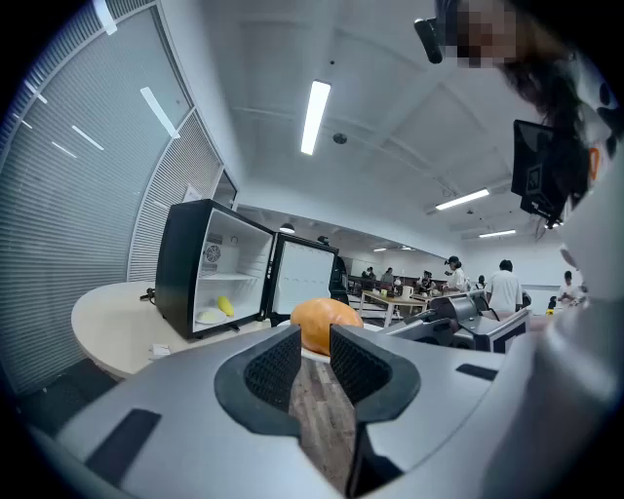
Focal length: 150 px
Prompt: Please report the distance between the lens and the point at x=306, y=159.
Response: It's about 316.5 centimetres away.

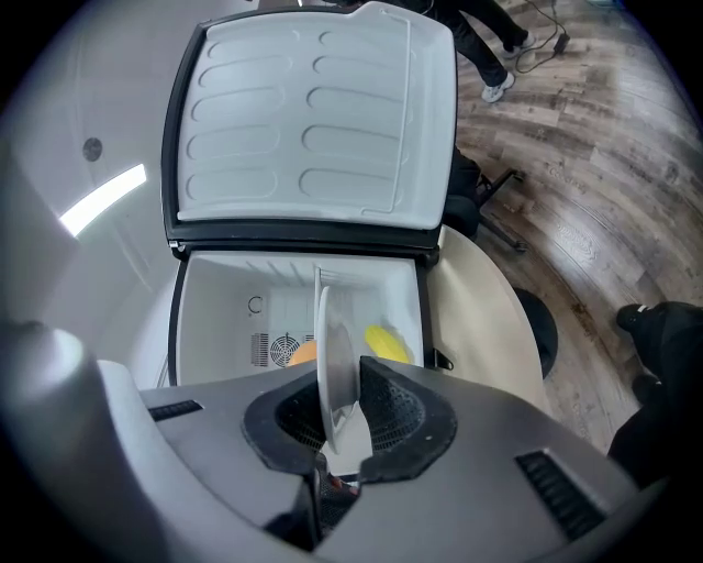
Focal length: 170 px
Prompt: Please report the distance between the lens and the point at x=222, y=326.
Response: It's about 30.7 centimetres away.

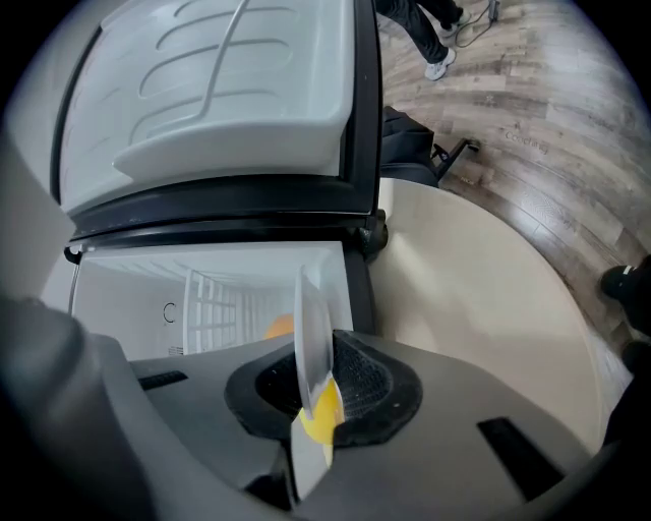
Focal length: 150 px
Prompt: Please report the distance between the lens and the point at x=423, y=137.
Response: It's about 33.7 centimetres away.

